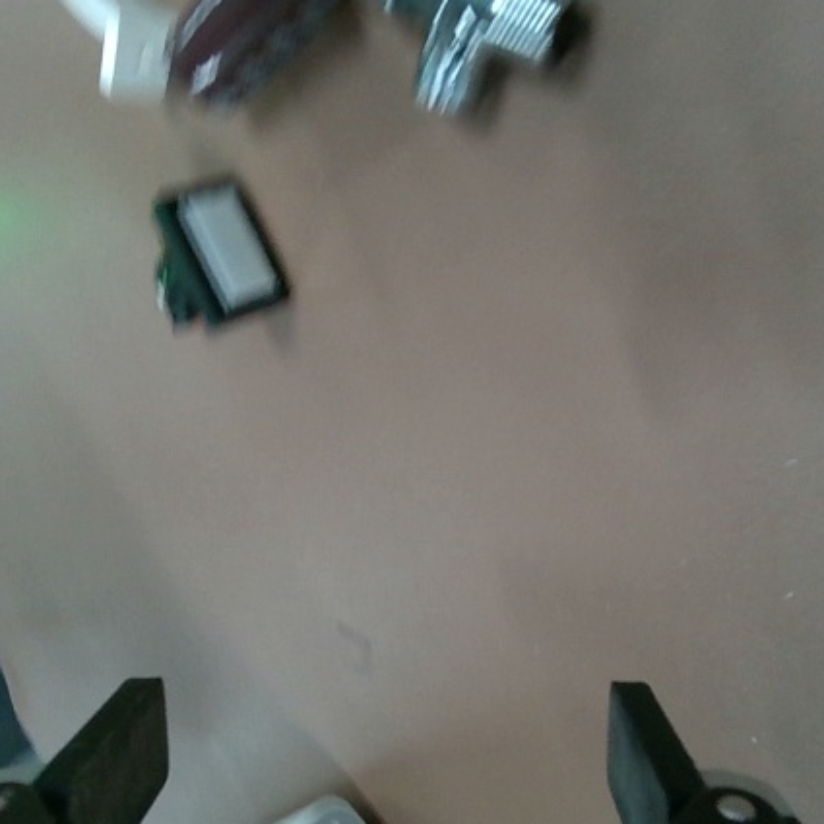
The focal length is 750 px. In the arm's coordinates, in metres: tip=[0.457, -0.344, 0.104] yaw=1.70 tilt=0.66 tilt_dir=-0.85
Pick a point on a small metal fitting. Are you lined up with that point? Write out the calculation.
Small metal fitting: pixel (477, 14)
Spot straight below the gripper: (585, 504)
Error right in the image ≈ -0.030 m
Error up in the image ≈ 0.143 m
Image right, in the arm's axes = (cos(yaw), sin(yaw)) = (cos(1.70), sin(1.70)) = (-0.129, 0.992)
Image up, in the arm's axes = (-sin(yaw), cos(yaw)) = (-0.992, -0.129)
Move = error right × image right + error up × image up = -0.030 × (-0.129, 0.992) + 0.143 × (-0.992, -0.129) = (-0.138, -0.048) m
Target = tip + move = (0.457, -0.344) + (-0.138, -0.048) = (0.319, -0.392) m
Length of the move = √((-0.138)² + (-0.048)²) = 0.146 m
Lined up (within 0.02 m)? 0.146 ≥ 0.02, so no
